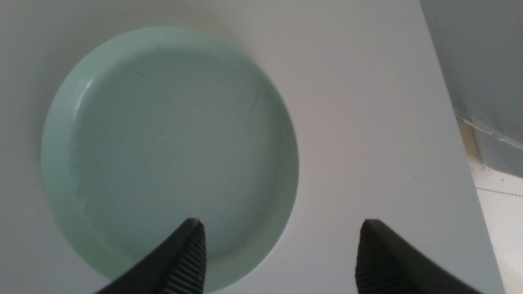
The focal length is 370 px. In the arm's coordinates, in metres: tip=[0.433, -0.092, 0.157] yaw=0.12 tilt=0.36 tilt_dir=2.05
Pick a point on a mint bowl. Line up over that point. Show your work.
Mint bowl: at (167, 155)
Where the gripper would land: (296, 191)
Offset right in the picture ≈ -0.098 m
Offset up in the picture ≈ 0.025 m
Picture right, in the arm's axes = (cos(yaw), sin(yaw)) = (cos(0.12), sin(0.12)) = (0.993, 0.120)
Picture up, in the arm's axes = (-sin(yaw), cos(yaw)) = (-0.120, 0.993)
Move = offset right · picture right + offset up · picture up = -0.098 · (0.993, 0.120) + 0.025 · (-0.120, 0.993) = (-0.100, 0.013) m
Goal = tip + move = (0.433, -0.092) + (-0.100, 0.013) = (0.333, -0.079) m
Length of the move = √((-0.100)² + 0.013²) = 0.101 m
Lined up already (within 0.02 m)? 0.101 ≥ 0.02, so no
